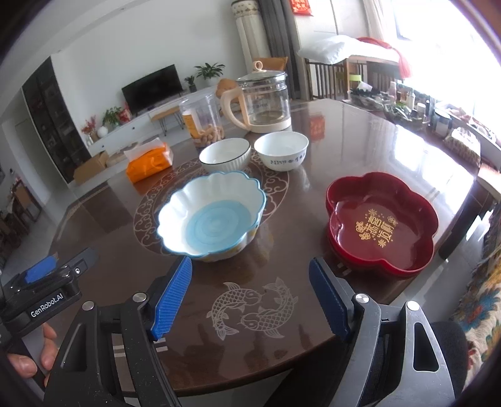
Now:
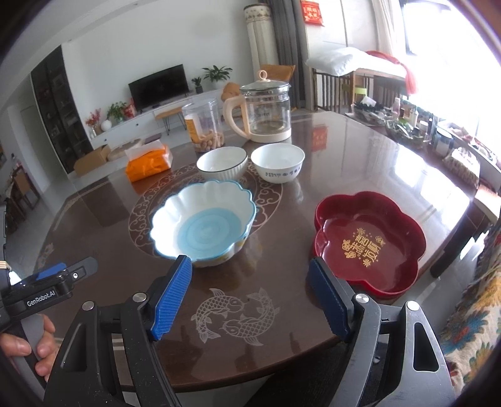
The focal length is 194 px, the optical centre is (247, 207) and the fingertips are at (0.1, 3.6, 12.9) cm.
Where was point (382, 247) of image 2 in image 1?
[395, 227]
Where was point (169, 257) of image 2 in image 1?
[179, 253]
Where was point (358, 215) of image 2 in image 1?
[368, 197]
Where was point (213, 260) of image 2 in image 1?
[224, 253]
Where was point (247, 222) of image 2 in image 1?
[258, 210]
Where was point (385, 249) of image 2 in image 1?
[399, 229]
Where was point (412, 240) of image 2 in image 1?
[424, 217]
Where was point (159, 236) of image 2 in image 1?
[166, 233]
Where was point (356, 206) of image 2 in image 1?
[365, 187]
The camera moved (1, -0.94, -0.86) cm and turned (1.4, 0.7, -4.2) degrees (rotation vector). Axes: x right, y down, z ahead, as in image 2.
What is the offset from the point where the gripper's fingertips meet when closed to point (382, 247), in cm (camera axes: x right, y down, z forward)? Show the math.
Same point in image 1: (395, 227)
Lens distortion: too large to triangulate
Depth by eye ≈ 23.1 cm
Right of the camera ≈ 19.8 cm
Down from the camera ≈ 5.9 cm
From the fingertips = (right, down, depth) − fingertips = (19.8, 5.9, 23.1) − (0.1, 3.6, 12.9) = (19.7, 2.3, 10.2) cm
Is that point where the fingertips would close? no
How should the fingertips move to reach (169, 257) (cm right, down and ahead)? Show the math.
Same point in image 1: (179, 253)
Lens distortion: small
With the camera's turn undone = (179, 253) rotated by (-1.4, -0.7, 4.2) degrees = (173, 253)
Disparity in x = 173 − 169 = 4 px, too small to triangulate
Depth by eye ≈ 24.3 cm
Right of the camera ≈ -10.7 cm
Down from the camera ≈ 6.8 cm
From the fingertips = (right, down, depth) − fingertips = (-10.7, 6.8, 24.3) − (0.1, 3.6, 12.9) = (-10.8, 3.2, 11.4) cm
Is that point where the fingertips would close? no
